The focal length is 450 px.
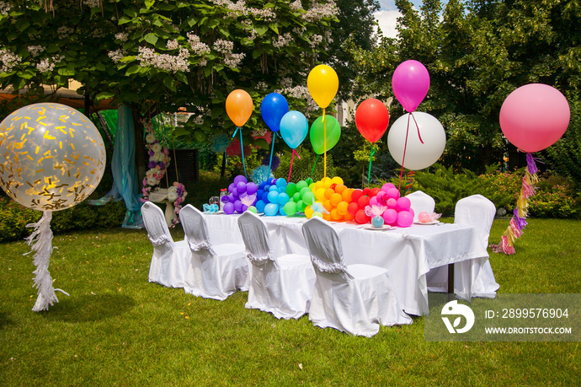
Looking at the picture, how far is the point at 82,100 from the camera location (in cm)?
1111

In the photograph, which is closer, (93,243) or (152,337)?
(152,337)

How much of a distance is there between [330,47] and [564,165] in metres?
7.49

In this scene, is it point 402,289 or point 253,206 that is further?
point 253,206

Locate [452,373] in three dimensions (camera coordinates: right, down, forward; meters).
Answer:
(1.13, 1.25, 3.14)

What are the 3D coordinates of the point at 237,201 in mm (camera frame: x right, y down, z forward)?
(-709, 101, 5990)

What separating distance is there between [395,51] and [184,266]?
996cm

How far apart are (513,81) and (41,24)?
11.2 meters

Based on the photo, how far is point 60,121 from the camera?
3.86 m

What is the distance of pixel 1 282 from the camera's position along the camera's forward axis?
5595 mm

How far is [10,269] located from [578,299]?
22.8ft

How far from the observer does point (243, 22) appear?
780 centimetres

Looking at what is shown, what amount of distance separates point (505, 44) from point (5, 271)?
1205cm

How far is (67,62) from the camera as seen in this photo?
7.74 metres

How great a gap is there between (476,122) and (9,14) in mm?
10616

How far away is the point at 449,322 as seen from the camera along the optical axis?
3.95m

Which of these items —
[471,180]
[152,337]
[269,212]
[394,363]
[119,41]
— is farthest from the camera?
[471,180]

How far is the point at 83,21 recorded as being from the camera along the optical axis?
8.46 m

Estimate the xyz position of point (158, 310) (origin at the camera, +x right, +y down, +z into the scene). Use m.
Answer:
(-1.33, 1.18, 4.56)

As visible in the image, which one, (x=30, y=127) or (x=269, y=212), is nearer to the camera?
(x=30, y=127)

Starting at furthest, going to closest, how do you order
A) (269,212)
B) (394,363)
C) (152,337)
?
(269,212)
(152,337)
(394,363)

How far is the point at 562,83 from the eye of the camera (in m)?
12.3

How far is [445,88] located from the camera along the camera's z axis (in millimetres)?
13166
